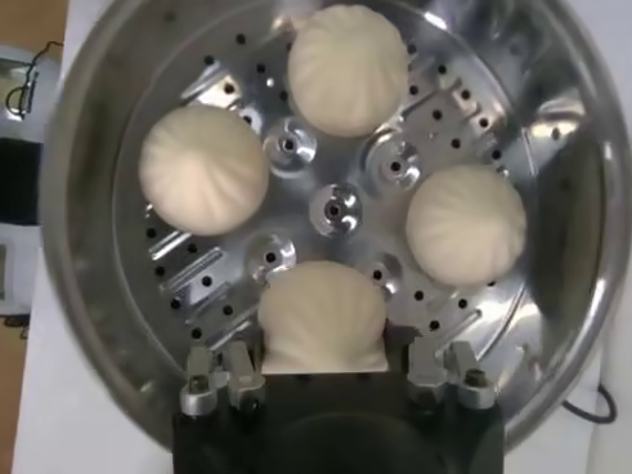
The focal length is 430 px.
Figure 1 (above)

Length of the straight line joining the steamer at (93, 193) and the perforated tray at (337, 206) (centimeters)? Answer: 15
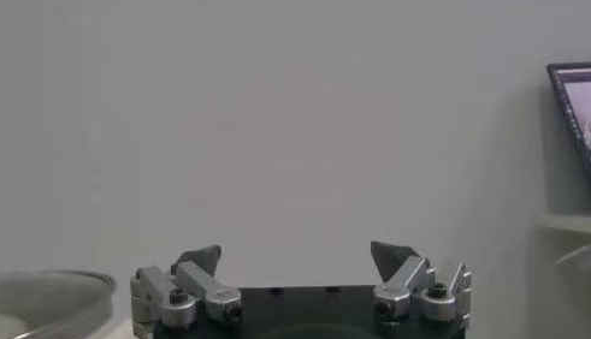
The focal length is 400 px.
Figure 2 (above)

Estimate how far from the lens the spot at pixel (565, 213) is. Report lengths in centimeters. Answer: 64
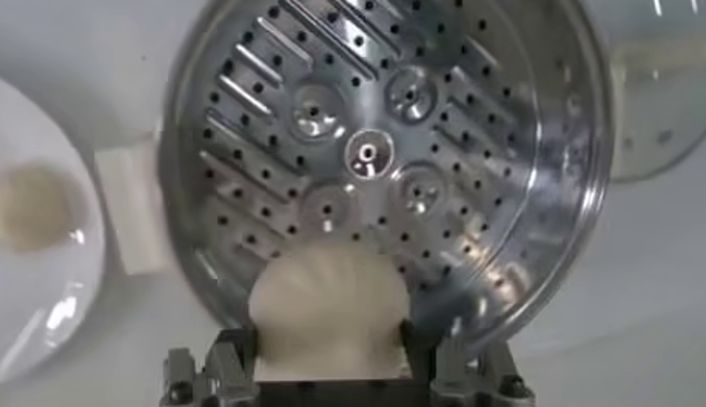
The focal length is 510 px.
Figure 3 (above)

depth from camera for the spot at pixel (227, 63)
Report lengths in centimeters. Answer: 34
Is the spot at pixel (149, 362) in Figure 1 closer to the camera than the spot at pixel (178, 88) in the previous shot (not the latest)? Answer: yes
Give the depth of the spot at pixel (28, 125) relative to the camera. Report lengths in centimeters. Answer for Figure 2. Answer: 61
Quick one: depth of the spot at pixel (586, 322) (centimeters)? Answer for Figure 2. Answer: 64
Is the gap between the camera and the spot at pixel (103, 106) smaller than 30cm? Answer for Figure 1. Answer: yes
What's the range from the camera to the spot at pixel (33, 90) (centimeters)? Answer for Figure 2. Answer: 61
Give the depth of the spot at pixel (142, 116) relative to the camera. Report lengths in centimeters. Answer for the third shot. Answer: 47
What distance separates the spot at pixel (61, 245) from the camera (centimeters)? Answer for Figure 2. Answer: 61
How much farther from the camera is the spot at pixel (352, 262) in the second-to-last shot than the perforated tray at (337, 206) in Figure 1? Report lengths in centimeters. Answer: 35
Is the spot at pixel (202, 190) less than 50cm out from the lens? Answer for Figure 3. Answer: yes
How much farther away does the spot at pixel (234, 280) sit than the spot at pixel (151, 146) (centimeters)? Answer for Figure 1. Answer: 4
